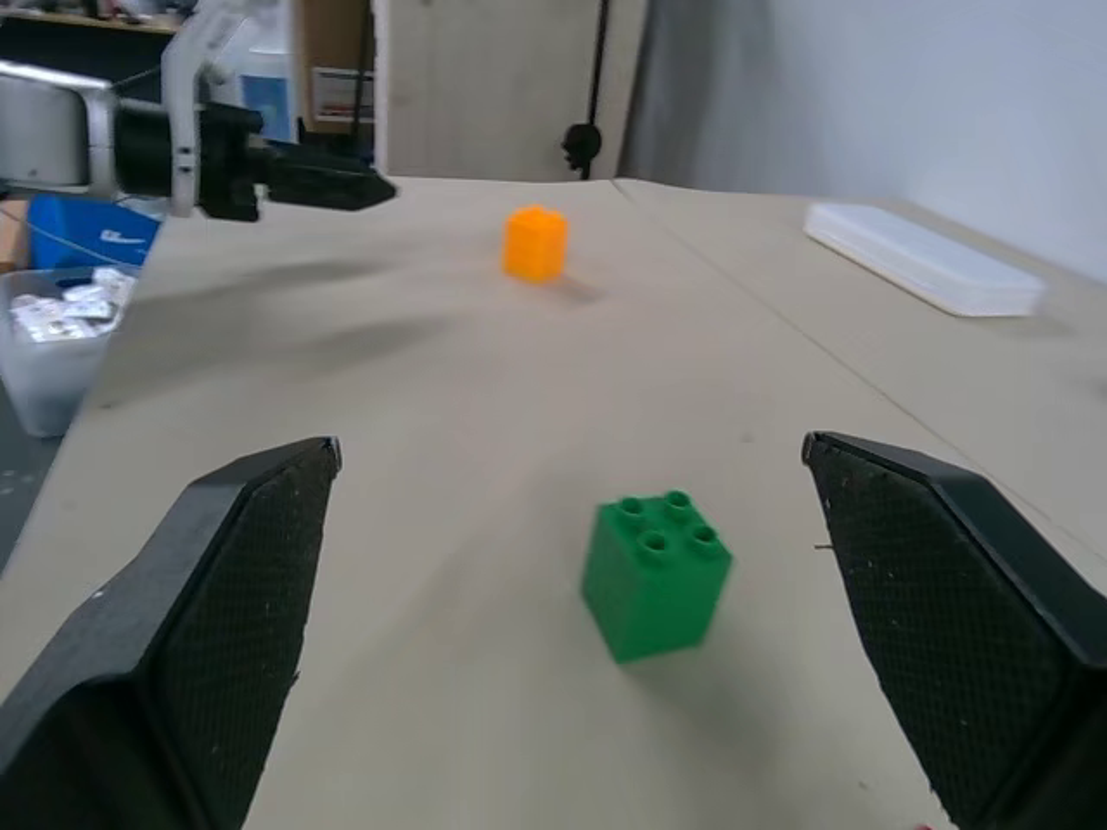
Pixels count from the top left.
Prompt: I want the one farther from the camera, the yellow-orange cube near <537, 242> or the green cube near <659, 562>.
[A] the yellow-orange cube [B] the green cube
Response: [A]

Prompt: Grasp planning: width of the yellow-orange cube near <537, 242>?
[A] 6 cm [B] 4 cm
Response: [B]

